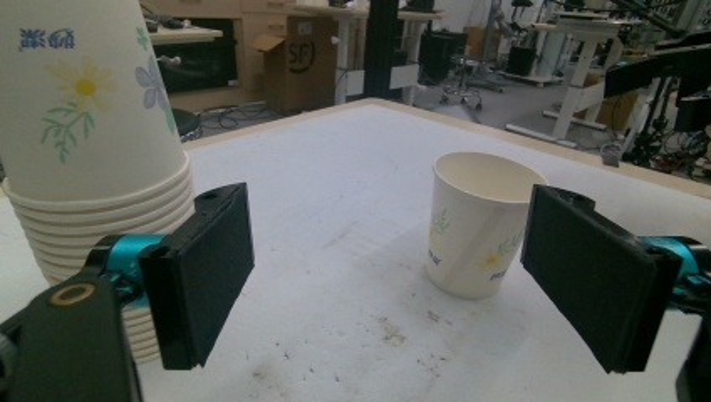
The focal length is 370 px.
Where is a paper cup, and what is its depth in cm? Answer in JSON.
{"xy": [485, 183], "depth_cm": 25.7}
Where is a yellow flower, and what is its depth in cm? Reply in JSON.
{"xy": [84, 79], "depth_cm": 12.6}
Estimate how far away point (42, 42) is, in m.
0.12
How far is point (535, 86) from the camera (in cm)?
442.2
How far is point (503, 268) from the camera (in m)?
0.23
